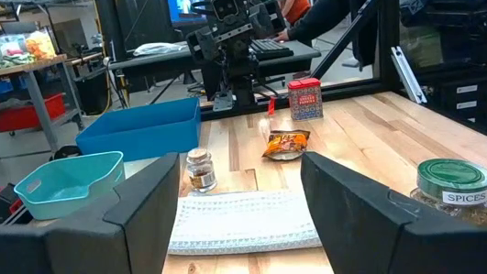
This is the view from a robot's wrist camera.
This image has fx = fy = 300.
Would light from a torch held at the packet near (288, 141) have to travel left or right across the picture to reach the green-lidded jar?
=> right
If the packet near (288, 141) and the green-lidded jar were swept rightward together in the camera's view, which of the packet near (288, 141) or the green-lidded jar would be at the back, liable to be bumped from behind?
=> the packet
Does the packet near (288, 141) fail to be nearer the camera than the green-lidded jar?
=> yes
